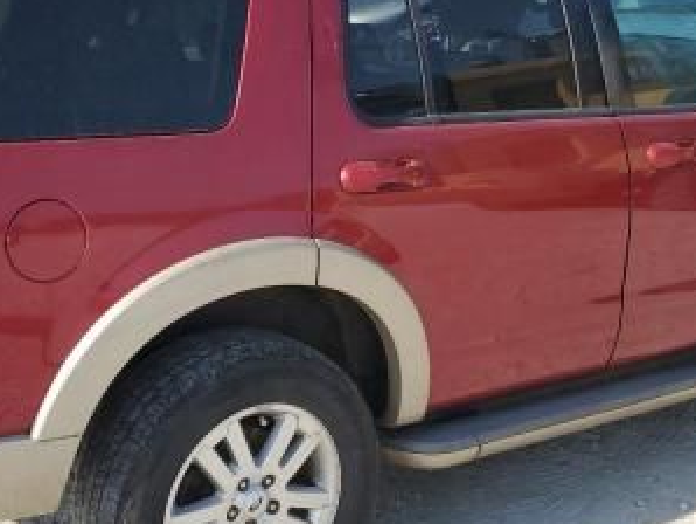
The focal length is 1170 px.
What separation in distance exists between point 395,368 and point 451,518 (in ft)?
2.65

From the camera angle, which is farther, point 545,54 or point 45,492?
point 545,54

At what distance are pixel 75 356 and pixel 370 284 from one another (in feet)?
2.61

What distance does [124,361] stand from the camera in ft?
8.85

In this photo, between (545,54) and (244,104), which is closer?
(244,104)

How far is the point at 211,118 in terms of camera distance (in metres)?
2.79

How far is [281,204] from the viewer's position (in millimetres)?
2870

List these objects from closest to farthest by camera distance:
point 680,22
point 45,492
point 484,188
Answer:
1. point 45,492
2. point 484,188
3. point 680,22

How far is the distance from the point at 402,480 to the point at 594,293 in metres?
1.00

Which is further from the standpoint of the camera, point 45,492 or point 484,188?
point 484,188

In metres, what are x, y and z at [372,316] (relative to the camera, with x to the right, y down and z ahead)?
(0.06, 0.15, 3.13)

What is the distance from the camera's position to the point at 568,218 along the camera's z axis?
343cm

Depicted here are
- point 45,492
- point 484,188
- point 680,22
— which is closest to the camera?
point 45,492

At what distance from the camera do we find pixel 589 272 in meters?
3.53

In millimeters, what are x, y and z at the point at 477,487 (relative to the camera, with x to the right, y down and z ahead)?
(439, 763, 4018)

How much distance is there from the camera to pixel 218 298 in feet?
9.20

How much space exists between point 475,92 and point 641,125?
0.64 meters

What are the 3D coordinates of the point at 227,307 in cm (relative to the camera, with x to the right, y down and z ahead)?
(-31, 12, 302)

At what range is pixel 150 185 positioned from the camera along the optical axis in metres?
2.67

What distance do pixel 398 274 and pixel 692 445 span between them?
1838 mm

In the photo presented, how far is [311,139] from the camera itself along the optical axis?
9.58 feet

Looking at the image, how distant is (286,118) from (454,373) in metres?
0.92

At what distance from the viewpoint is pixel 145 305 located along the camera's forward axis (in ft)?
8.79
